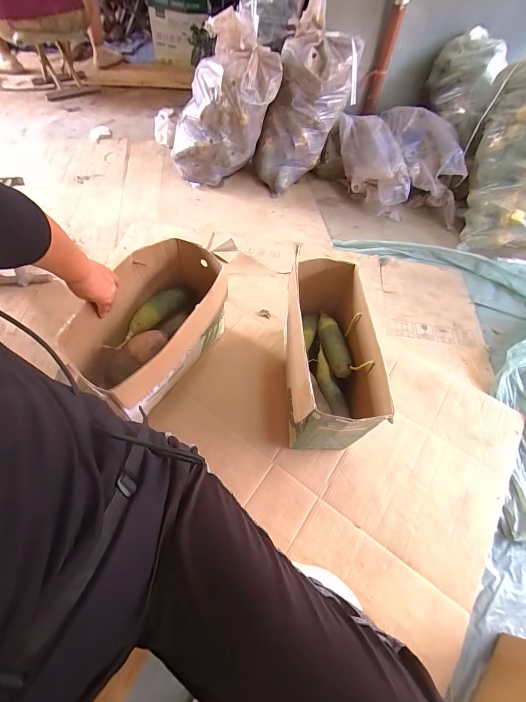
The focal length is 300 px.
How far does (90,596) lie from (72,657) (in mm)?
42

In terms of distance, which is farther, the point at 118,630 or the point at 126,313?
the point at 126,313

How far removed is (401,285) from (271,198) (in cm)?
65.7

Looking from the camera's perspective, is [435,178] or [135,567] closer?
[135,567]

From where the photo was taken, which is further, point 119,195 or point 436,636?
point 119,195

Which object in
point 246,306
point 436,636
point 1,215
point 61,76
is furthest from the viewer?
point 61,76

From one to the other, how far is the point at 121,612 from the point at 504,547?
0.79 metres

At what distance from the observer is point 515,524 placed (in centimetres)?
67.2

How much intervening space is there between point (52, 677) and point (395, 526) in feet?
2.10

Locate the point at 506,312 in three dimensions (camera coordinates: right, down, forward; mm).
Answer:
(839, -132, 1035)

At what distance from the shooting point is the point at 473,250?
46.03 inches

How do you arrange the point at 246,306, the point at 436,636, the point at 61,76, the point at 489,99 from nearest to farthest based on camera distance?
the point at 436,636
the point at 246,306
the point at 489,99
the point at 61,76

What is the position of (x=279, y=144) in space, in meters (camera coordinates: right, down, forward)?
(0.067, -0.838, 1.223)

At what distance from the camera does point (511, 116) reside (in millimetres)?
1038

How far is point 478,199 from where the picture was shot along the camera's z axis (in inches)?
45.31

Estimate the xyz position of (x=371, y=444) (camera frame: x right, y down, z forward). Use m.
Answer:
(0.268, 0.231, 0.746)

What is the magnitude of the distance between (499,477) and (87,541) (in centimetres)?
88.2

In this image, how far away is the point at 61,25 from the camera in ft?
5.24

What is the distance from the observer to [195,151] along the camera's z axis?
1.19 metres

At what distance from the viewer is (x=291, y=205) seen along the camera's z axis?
126.7 centimetres

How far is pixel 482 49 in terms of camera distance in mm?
1196

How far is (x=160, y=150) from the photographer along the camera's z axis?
1473 mm

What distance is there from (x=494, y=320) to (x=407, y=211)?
59.5 cm
